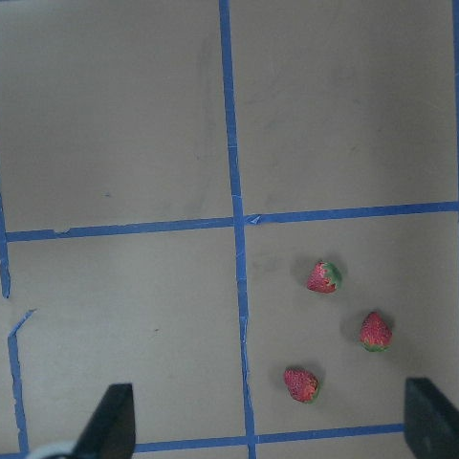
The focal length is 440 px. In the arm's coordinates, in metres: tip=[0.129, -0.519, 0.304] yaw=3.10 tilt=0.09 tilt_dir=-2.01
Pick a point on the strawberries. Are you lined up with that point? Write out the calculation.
Strawberries: pixel (323, 278)
Spot straight below the gripper: (238, 279)
Gap right in the picture ≈ 0.084 m
Gap up in the picture ≈ 0.002 m
Picture right, in the arm's axes = (cos(yaw), sin(yaw)) = (cos(3.10), sin(3.10)) = (-0.999, 0.042)
Picture up, in the arm's axes = (-sin(yaw), cos(yaw)) = (-0.042, -0.999)
Move = gap right × picture right + gap up × picture up = 0.084 × (-0.999, 0.042) + 0.002 × (-0.042, -0.999) = (-0.084, 0.002) m
New position = tip + move = (0.129, -0.519) + (-0.084, 0.002) = (0.045, -0.517) m
Length of the move = √((-0.084)² + 0.002²) = 0.084 m
Lined up (within 0.02 m)? 0.084 ≥ 0.02, so no
